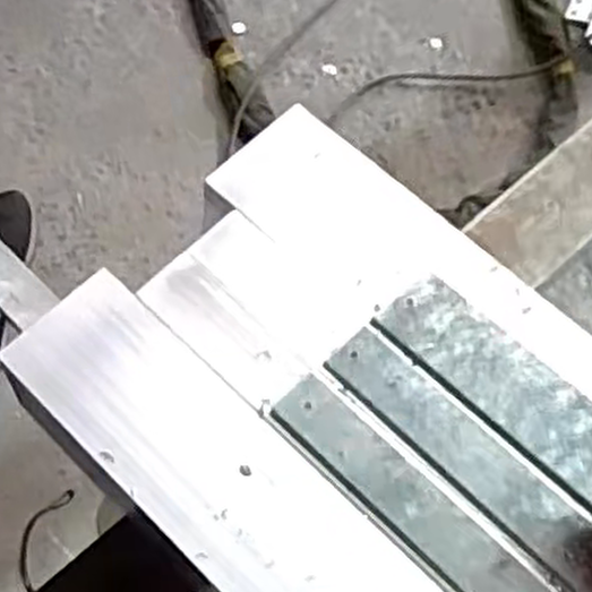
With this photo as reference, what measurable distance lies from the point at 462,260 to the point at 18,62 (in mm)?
954

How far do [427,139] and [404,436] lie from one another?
0.879m

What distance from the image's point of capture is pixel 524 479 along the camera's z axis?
596mm

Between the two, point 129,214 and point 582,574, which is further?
point 129,214

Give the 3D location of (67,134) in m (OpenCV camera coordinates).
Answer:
(-0.340, -0.239, 1.333)

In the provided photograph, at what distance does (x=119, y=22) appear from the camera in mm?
1437

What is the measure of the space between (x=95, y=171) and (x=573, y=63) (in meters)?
0.714

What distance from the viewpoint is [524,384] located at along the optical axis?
63.1 centimetres

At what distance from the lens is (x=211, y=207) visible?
2.236 ft

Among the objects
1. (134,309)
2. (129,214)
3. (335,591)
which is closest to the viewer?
(335,591)

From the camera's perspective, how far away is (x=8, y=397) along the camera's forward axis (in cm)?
113.1

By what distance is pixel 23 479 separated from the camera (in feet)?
3.614

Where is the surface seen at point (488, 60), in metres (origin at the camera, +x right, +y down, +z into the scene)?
(0.278, -0.347, 1.469)

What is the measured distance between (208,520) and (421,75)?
1037 millimetres

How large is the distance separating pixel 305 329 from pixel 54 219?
716mm

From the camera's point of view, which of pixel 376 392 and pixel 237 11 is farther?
pixel 237 11

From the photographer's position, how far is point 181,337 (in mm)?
614

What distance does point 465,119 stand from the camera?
4.712ft

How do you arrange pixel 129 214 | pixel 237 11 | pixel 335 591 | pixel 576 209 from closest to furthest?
pixel 335 591
pixel 576 209
pixel 129 214
pixel 237 11

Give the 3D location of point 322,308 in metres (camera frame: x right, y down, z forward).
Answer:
(0.016, 0.010, 0.638)

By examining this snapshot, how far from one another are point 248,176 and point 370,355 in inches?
6.48

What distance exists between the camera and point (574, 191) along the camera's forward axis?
844mm
